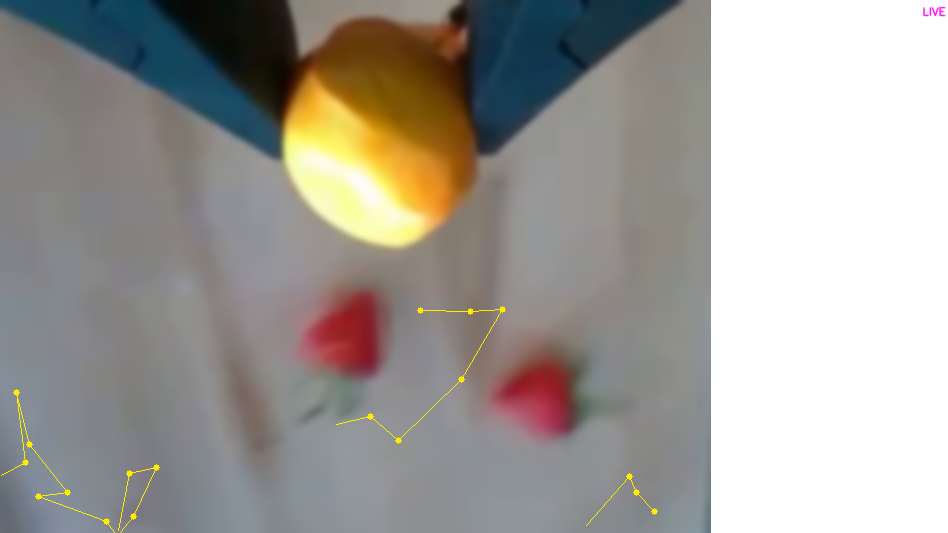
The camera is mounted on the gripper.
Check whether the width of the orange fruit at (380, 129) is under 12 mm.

no

